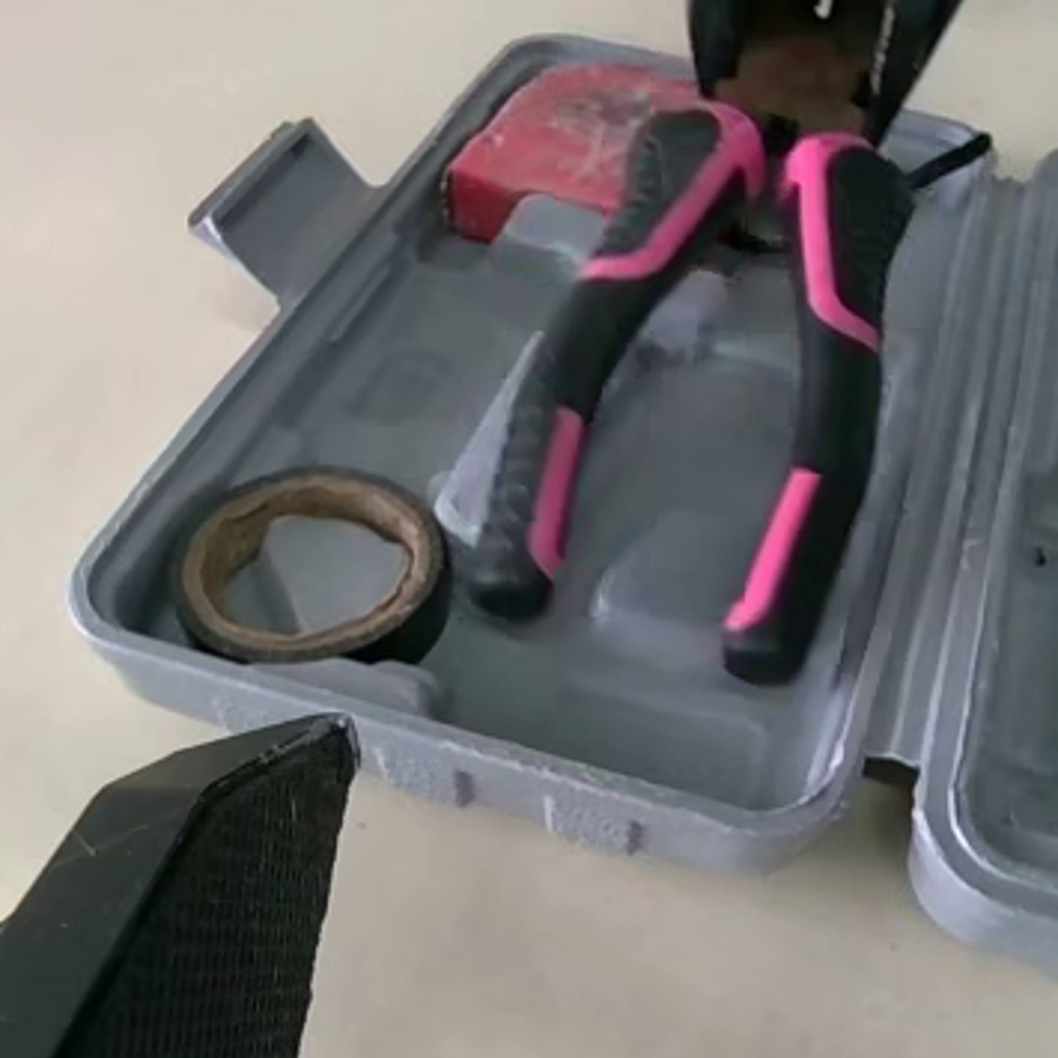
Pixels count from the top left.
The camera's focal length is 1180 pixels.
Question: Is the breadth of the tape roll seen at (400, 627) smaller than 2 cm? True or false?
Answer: False.

